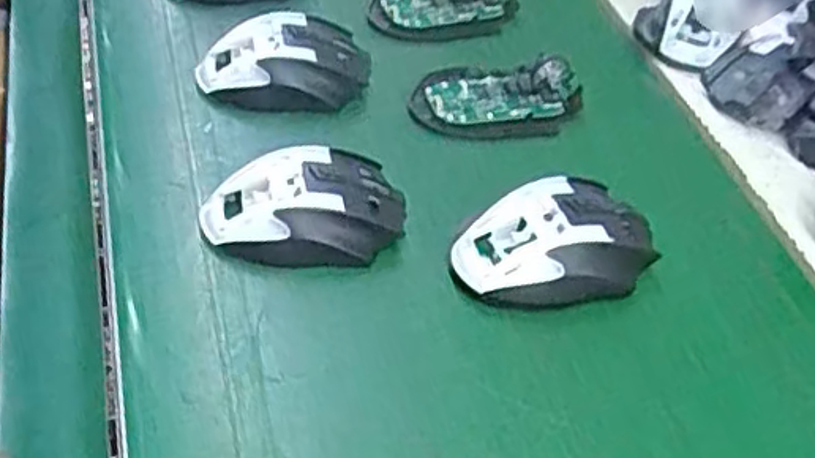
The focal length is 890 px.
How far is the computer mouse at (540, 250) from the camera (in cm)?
50.4
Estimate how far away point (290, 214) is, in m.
0.499
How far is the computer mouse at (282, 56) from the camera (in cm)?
60.6
